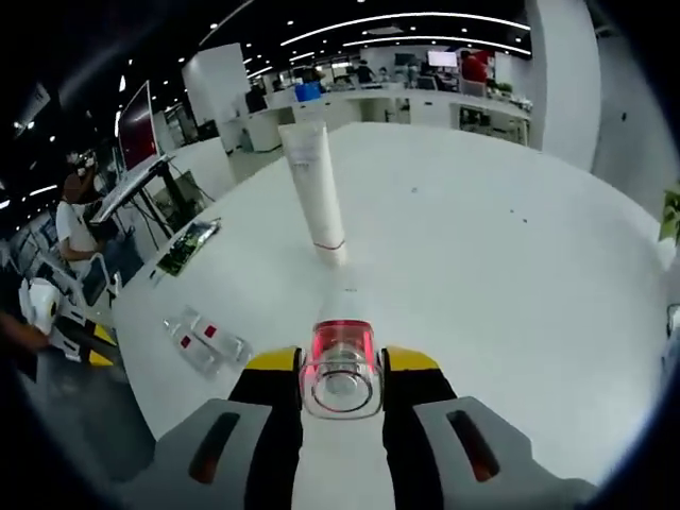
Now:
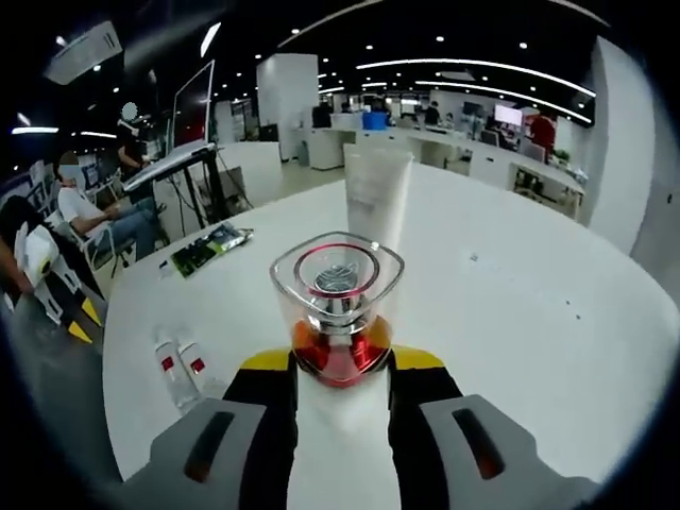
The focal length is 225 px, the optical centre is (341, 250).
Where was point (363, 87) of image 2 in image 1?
[291, 61]
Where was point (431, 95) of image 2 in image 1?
[362, 53]
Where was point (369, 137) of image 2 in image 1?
[305, 108]
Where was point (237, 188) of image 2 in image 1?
[195, 189]
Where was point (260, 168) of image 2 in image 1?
[208, 165]
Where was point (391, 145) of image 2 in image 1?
[328, 111]
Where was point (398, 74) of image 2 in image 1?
[325, 41]
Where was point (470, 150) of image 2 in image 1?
[408, 98]
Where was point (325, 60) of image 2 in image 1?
[248, 45]
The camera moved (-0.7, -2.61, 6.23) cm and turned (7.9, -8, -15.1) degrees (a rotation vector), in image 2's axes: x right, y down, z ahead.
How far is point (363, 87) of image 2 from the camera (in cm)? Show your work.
In image 1: (291, 61)
Lens distortion: too large to triangulate
Estimated depth ≈ 455.8 cm
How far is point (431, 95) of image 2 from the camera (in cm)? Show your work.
In image 1: (362, 53)
Lens distortion: too large to triangulate
Estimated depth ≈ 429.4 cm
